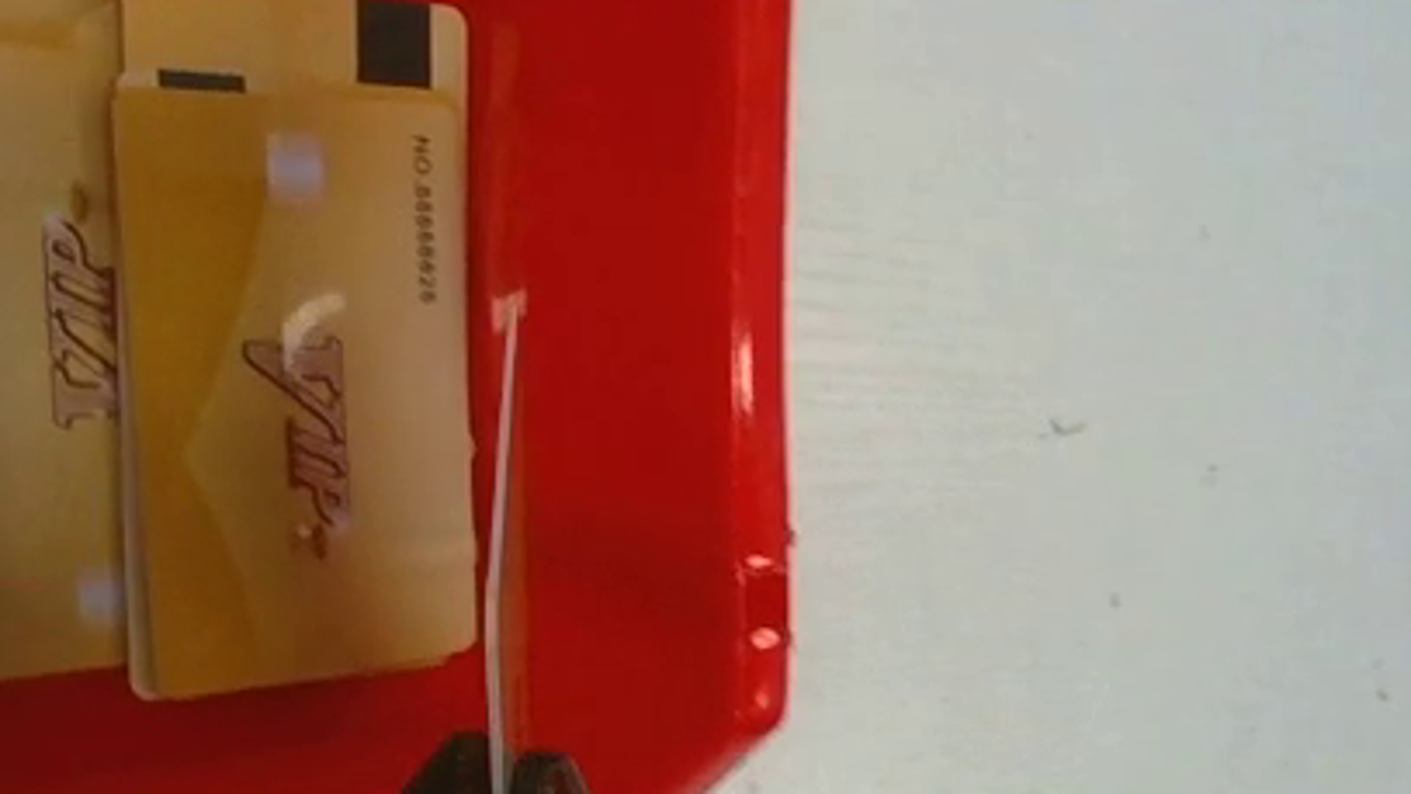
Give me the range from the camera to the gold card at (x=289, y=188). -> Roughly 21.6 cm
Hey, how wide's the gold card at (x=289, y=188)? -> Roughly 5.2 cm
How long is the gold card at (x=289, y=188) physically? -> Roughly 8.5 cm
